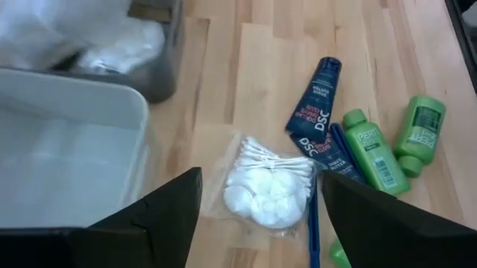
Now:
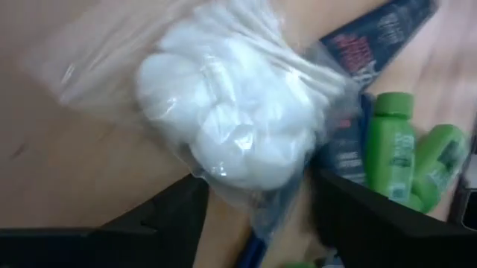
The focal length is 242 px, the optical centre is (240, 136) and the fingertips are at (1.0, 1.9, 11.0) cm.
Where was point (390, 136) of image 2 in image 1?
[357, 137]
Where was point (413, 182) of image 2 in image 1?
[395, 150]
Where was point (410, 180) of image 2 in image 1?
[388, 152]
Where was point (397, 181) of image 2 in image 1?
[376, 157]
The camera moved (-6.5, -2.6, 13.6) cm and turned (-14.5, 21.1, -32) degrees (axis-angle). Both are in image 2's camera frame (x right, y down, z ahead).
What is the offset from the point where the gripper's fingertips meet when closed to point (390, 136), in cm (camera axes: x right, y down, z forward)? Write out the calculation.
Same point in image 1: (357, 137)
Lens distortion: small
Corrected for the turn = (357, 137) rotated by (14.5, -21.1, 32) degrees = (264, 114)
Parallax in x = 264 - 390 = -126 px
Pixels from centre = 264 - 240 = 24 px
Depth = (focal length × move right - pixels from centre × move ahead) / parallax = (242 × (-6.5) - 24 × 13.6) / (-126) = (-1573 - 326.4) / (-126) = -1899.4 / (-126) = 15.1 cm
Right of the camera = (x - centre x) × depth / focal length = (390 - 240) × 15.1 / 242 = 9.4 cm
Down from the camera = (y - centre y) × depth / focal length = (136 - 136) × 15.1 / 242 = 0.0 cm
Offset = (right, down, depth) - fingertips = (9.4, 0.0, 15.1) - (1.0, 1.9, 11.0) = (8.4, -1.9, 4.1) cm
Between the fingers? no
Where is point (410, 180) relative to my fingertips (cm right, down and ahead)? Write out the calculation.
Same point in image 1: (388, 152)
Lens distortion: small
Corrected for the turn = (388, 152) rotated by (14.5, -21.1, 32) degrees = (276, 138)
Parallax in x = 276 - 410 = -134 px
Pixels from centre = 276 - 240 = 36 px
Depth = (focal length × move right - pixels from centre × move ahead) / parallax = (242 × (-6.5) - 36 × 13.6) / (-134) = (-1573 - 489.6) / (-134) = -2062.6 / (-134) = 15.4 cm
Right of the camera = (x - centre x) × depth / focal length = (410 - 240) × 15.4 / 242 = 10.8 cm
Down from the camera = (y - centre y) × depth / focal length = (180 - 136) × 15.4 / 242 = 2.8 cm
Offset = (right, down, depth) - fingertips = (10.8, 2.8, 15.4) - (1.0, 1.9, 11.0) = (9.8, 0.9, 4.4) cm
Between the fingers? no
